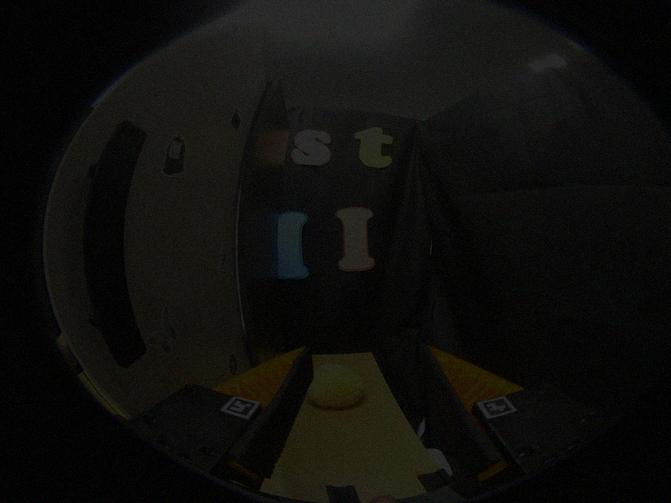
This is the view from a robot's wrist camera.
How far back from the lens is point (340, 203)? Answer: Estimated at 902 millimetres.
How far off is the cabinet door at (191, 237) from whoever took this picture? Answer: The camera is 224 millimetres from the cabinet door at (191, 237).
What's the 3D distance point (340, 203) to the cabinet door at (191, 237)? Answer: 733 millimetres or so.
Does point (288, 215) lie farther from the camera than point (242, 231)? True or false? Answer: True
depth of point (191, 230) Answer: 223 millimetres from the camera.
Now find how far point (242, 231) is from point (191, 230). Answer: They're about 129 millimetres apart.
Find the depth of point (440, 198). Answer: That's 781 millimetres.
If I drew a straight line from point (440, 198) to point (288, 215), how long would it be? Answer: Somewhere around 598 millimetres.
